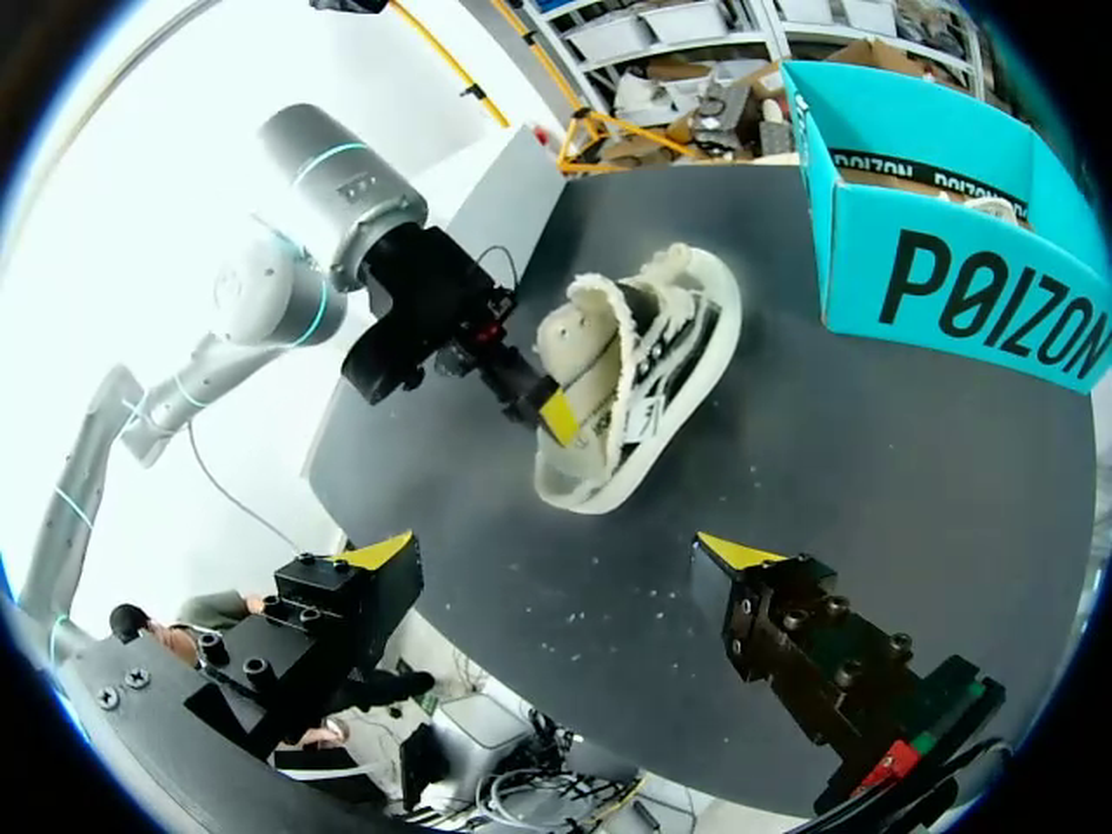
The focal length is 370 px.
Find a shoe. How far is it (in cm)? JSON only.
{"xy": [635, 348], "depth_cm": 23.8}
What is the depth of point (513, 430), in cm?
38.8
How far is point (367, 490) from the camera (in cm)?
49.2
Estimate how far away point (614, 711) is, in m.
0.22
